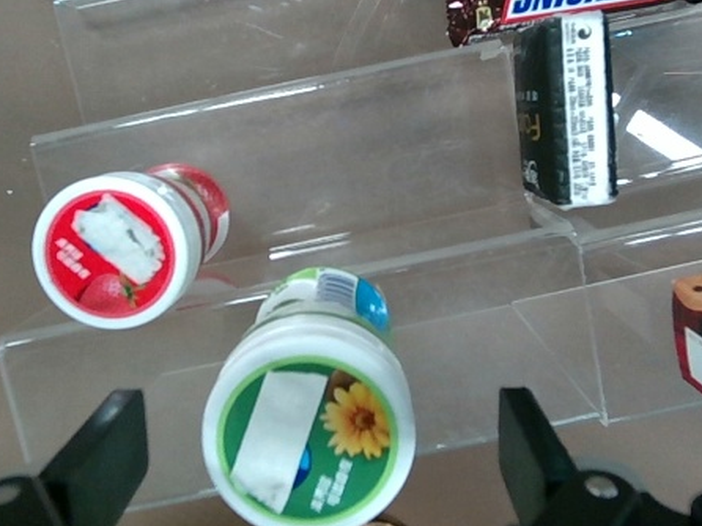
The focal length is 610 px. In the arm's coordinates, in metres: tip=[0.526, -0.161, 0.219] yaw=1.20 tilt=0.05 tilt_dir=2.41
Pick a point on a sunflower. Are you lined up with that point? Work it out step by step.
Sunflower: pixel (309, 425)
Going straight down, the gripper lands at: (324, 395)
Gap right in the image ≈ -0.004 m
Gap up in the image ≈ -0.006 m
Image right, in the arm's axes = (cos(yaw), sin(yaw)) = (cos(1.20), sin(1.20)) = (0.362, 0.932)
Image up, in the arm's axes = (-sin(yaw), cos(yaw)) = (-0.932, 0.362)
Move = gap right × image right + gap up × image up = -0.004 × (0.362, 0.932) + (-0.006) × (-0.932, 0.362) = (0.004, -0.006) m
Goal = tip + move = (0.526, -0.161) + (0.004, -0.006) = (0.530, -0.167) m
Length of the move = √(0.004² + (-0.006)²) = 0.007 m
Lined up (within 0.02 m)? 0.007 < 0.02, so yes
